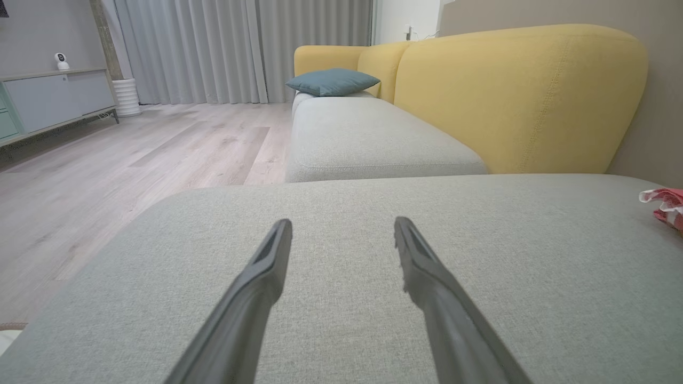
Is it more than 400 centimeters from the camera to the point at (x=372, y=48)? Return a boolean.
False

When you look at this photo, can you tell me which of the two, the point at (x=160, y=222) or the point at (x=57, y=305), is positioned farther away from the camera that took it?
point at (x=160, y=222)

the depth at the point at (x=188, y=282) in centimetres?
26

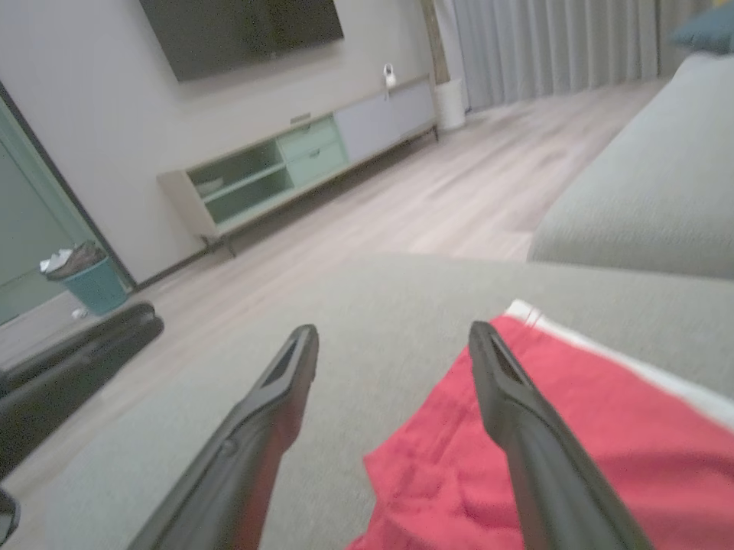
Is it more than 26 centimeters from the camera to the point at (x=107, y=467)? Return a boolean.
True

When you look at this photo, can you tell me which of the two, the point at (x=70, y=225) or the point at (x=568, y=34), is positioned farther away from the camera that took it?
point at (x=568, y=34)

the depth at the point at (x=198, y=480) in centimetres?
6

